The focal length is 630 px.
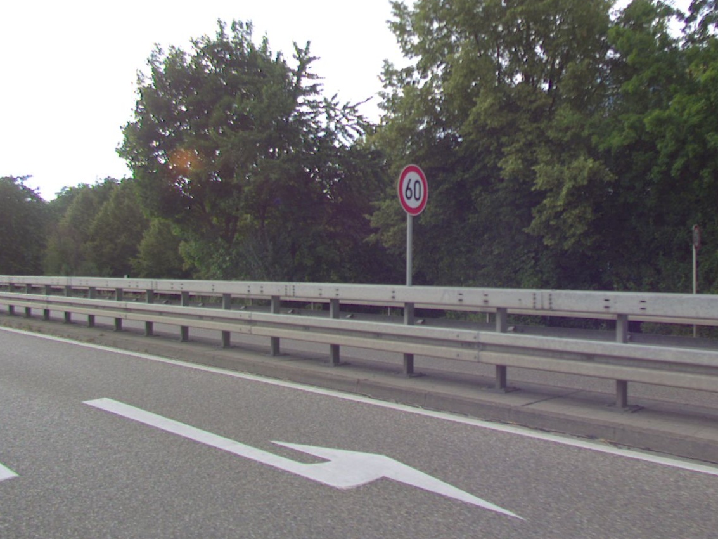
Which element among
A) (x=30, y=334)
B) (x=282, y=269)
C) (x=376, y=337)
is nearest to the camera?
(x=376, y=337)

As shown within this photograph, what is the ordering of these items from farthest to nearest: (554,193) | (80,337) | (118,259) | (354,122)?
(118,259) → (354,122) → (554,193) → (80,337)

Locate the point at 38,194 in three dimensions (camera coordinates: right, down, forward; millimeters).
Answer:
(-32044, -7355, 66803)

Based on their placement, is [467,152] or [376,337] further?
[467,152]

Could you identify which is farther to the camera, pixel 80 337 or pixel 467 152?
pixel 467 152

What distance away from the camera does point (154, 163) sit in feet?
99.9

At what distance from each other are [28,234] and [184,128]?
119 ft

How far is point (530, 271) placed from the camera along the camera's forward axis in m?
20.0

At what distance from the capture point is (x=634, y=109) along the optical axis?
16913 millimetres

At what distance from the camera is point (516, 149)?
1773 cm

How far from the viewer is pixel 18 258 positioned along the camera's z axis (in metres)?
62.1

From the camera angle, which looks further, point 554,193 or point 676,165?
point 554,193

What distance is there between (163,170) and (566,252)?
62.1 feet

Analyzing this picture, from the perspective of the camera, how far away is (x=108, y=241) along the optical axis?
6659 cm

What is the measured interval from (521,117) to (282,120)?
42.9 ft

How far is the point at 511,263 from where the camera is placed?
20255 mm

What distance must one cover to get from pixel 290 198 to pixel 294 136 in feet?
19.6

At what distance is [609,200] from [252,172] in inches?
539

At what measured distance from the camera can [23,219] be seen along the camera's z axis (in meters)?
60.5

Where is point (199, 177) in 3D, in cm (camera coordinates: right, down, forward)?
(-692, -394, 2834)

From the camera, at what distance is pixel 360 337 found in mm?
7545

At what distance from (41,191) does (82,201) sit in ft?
27.1

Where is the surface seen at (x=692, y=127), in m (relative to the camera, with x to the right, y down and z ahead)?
(7.89, -3.25, 14.21)
